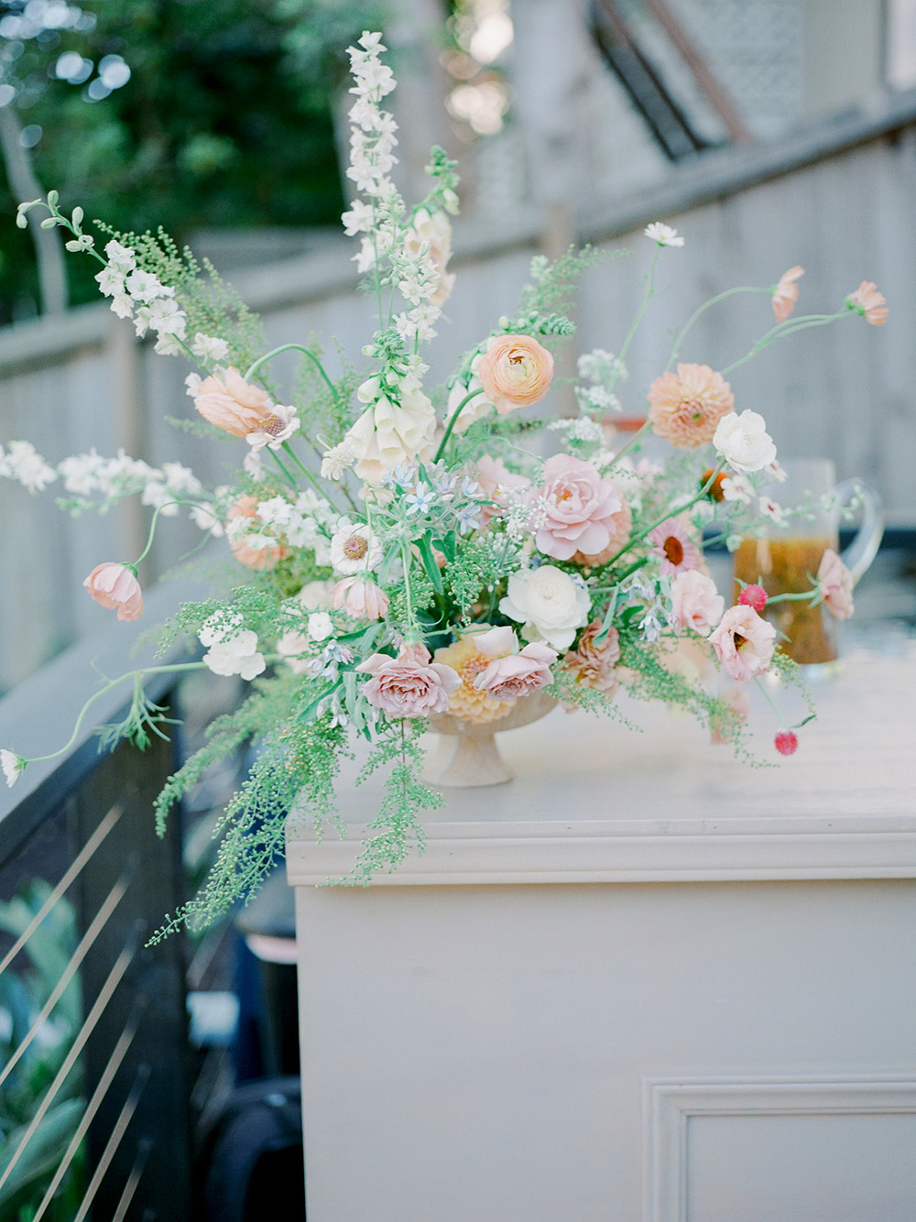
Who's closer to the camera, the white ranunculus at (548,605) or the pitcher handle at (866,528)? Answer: The white ranunculus
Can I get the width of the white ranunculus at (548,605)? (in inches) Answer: Approx. 2.5 inches
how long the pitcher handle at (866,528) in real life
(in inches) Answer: Approx. 4.1 inches
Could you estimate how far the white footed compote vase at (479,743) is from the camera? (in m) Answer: Approx. 1.275 meters
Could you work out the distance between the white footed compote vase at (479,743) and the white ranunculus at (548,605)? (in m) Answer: Approx. 0.171 meters
